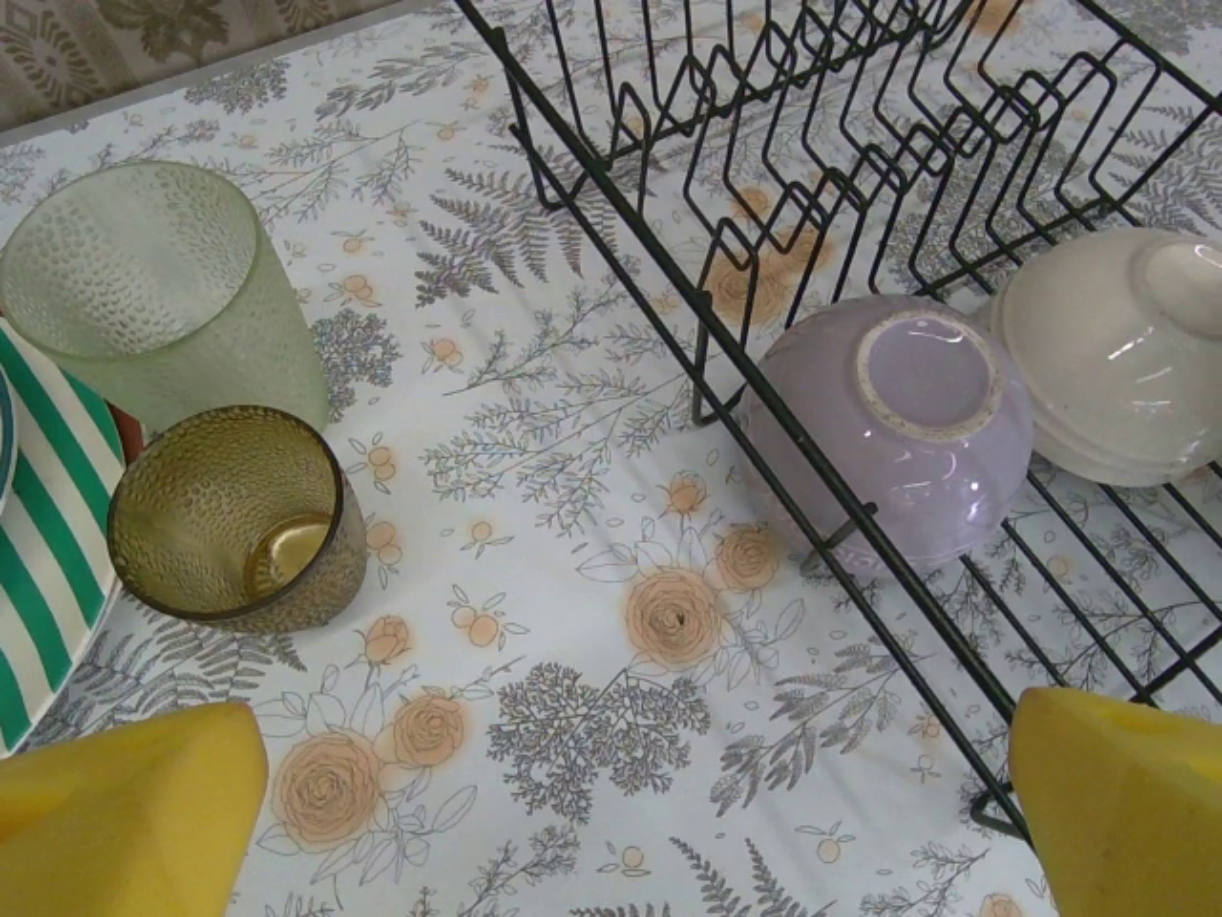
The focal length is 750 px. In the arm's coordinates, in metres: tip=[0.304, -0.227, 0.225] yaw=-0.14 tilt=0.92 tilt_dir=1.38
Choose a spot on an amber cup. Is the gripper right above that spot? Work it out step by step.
Amber cup: at (235, 533)
Spot straight below the gripper: (595, 796)
Gap right in the image ≈ -0.144 m
Gap up in the image ≈ 0.096 m
Image right, in the arm's axes = (cos(yaw), sin(yaw)) = (cos(-0.14), sin(-0.14)) = (0.990, -0.140)
Image up, in the arm's axes = (-sin(yaw), cos(yaw)) = (0.140, 0.990)
Move = gap right × image right + gap up × image up = -0.144 × (0.990, -0.140) + 0.096 × (0.140, 0.990) = (-0.129, 0.115) m
Target = tip + move = (0.304, -0.227) + (-0.129, 0.115) = (0.175, -0.112) m
Distance to move = √((-0.129)² + 0.115²) = 0.173 m
Lined up (within 0.02 m)? 0.173 ≥ 0.02, so no
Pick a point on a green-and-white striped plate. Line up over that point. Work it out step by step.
Green-and-white striped plate: at (58, 577)
Spot straight below the gripper: (595, 796)
Gap right in the image ≈ -0.207 m
Gap up in the image ≈ 0.077 m
Image right, in the arm's axes = (cos(yaw), sin(yaw)) = (cos(-0.14), sin(-0.14)) = (0.990, -0.140)
Image up, in the arm's axes = (-sin(yaw), cos(yaw)) = (0.140, 0.990)
Move = gap right × image right + gap up × image up = -0.207 × (0.990, -0.140) + 0.077 × (0.140, 0.990) = (-0.194, 0.105) m
Target = tip + move = (0.304, -0.227) + (-0.194, 0.105) = (0.110, -0.122) m
Distance to move = √((-0.194)² + 0.105²) = 0.221 m
Lined up before the move (within 0.02 m)? 0.221 ≥ 0.02, so no
